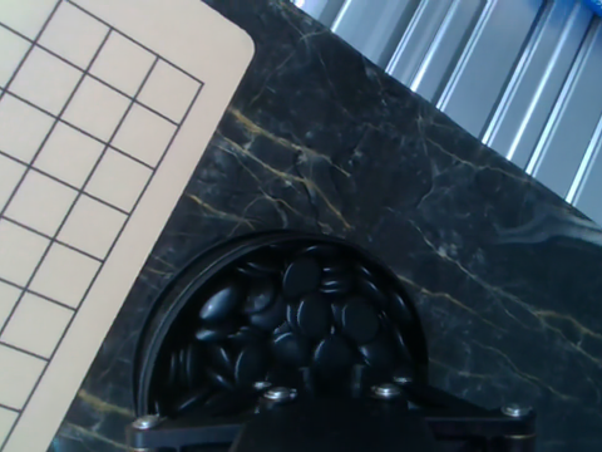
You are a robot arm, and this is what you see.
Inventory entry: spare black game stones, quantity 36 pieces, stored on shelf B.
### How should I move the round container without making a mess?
Keep it level and steady

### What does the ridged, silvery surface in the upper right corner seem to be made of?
Shiny metal

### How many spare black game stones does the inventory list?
The inventory lists 36 pieces.

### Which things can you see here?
There is a pale board with a grid, a round black container of smooth black pieces, a dark marbled surface, a ridged silvery surface and part of a black gripper.

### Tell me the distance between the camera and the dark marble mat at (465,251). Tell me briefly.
Maybe 13.3 inches.

